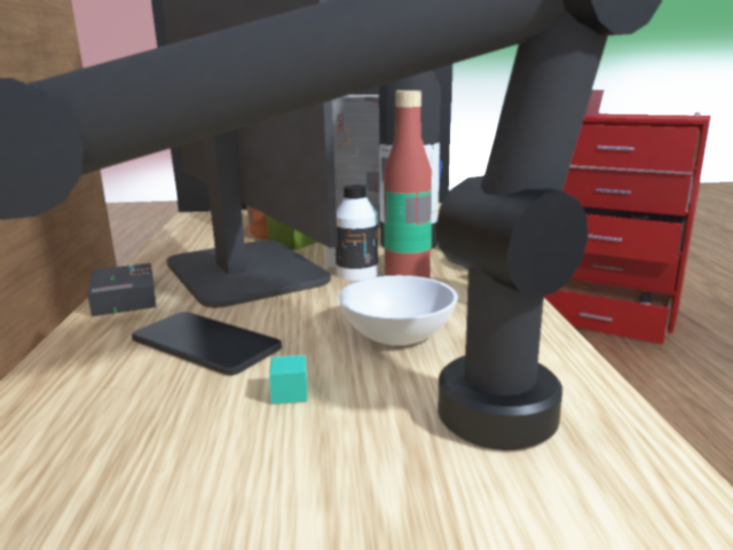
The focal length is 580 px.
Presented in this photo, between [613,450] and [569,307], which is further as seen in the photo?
[569,307]

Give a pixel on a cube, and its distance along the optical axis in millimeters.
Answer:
[288,379], 460 millimeters

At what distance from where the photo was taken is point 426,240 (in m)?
0.722

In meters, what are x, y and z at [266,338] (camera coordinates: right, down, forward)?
(-0.098, 0.062, 0.566)

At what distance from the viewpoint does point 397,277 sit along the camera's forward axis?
627mm

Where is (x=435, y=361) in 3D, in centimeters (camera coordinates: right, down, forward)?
(6.4, 8.0, 53.1)

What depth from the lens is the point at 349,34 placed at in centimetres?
31.7

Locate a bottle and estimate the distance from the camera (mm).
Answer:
(356,235), 726 mm

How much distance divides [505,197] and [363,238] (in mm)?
375

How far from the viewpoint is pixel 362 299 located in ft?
2.010

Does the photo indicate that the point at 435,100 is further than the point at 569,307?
No

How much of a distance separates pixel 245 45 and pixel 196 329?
35.0 centimetres

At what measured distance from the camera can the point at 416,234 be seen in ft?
2.331

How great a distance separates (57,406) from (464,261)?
348 mm

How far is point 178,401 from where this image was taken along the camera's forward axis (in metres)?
0.475

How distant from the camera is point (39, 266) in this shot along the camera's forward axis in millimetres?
865

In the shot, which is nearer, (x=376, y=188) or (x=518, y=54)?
(x=518, y=54)

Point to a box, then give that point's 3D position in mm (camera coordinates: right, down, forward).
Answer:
(121,289), at (-276, 16, 650)

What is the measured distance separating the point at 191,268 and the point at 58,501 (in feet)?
1.433

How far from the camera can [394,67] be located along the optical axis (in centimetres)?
33.4

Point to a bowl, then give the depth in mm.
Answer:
(397, 304), 624 mm
